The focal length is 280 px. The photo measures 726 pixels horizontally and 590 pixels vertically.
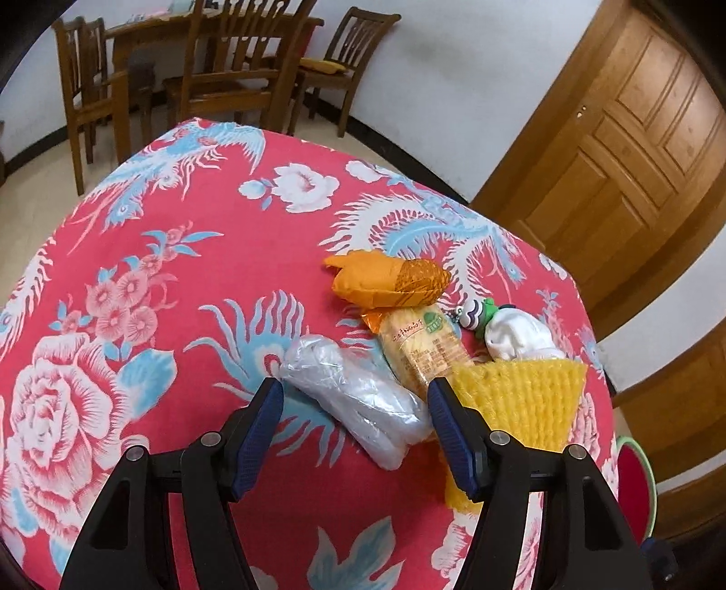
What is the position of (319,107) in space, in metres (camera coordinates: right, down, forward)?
(-0.268, -1.467, 1.626)

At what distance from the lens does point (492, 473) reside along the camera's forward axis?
0.206ft

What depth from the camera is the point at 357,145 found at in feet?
5.053

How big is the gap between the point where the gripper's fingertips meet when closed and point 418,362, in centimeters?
3.3

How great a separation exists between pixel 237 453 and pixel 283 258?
4.94 inches

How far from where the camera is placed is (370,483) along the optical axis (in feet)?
0.376

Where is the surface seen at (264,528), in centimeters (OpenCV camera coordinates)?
(-4.0, 9.3, 8.8)

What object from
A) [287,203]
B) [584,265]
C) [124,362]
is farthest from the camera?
[584,265]

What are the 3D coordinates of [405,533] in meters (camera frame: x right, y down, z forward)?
(0.024, 0.109, 0.104)

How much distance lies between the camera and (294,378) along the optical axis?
0.375ft

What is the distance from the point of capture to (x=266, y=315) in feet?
0.475

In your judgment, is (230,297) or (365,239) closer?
(230,297)

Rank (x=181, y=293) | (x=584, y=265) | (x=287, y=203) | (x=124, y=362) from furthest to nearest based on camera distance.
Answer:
(x=584, y=265)
(x=287, y=203)
(x=181, y=293)
(x=124, y=362)

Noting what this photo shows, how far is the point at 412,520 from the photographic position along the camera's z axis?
109mm

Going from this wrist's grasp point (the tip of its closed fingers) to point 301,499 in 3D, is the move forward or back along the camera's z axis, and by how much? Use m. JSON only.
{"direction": "back", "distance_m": 0.029}

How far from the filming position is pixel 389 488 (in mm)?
115

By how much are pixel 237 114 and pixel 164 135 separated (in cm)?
121.7

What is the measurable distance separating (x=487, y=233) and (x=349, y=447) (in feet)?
0.885

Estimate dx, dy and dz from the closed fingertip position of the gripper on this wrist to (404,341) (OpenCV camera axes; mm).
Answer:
(25, -19, 11)

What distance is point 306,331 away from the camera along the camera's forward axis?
5.82 inches

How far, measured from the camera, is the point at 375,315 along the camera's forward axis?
0.489 ft

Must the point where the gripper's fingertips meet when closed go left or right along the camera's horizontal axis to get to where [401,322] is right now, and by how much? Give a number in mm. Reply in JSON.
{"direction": "right", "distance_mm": 24}

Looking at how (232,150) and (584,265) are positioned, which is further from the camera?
(584,265)

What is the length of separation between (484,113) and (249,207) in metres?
1.384

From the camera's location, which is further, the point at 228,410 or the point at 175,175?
the point at 175,175

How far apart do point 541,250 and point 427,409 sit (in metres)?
1.571

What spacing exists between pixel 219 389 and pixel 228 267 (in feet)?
0.238
